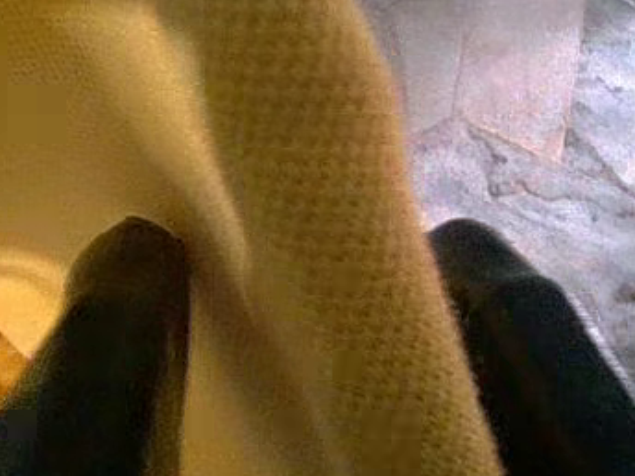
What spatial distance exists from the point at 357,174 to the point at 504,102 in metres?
1.029

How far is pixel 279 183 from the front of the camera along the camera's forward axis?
5.9 cm

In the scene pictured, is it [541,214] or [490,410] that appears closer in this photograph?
[490,410]

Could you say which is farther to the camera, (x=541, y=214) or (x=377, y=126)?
(x=541, y=214)

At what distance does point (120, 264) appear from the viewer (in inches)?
3.03

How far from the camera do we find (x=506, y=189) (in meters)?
1.030

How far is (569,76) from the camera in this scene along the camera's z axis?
109.8 cm

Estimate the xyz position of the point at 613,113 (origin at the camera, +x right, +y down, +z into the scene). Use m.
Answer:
(0.432, -0.183, 1.134)

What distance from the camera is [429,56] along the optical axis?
3.241ft

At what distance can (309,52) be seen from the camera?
57mm

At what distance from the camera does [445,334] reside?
0.200 feet

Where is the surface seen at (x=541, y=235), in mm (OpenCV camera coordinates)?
(304, -4, 1053)

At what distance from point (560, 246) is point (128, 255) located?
1049 mm

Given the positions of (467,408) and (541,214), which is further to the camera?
(541,214)

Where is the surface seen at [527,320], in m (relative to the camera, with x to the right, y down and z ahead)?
(0.018, 0.007, 0.068)

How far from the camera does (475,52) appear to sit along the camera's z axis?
102.3cm

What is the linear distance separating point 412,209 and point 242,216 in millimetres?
14

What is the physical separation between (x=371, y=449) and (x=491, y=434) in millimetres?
12

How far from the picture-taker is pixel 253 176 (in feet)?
0.196

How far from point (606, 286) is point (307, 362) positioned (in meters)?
1.115
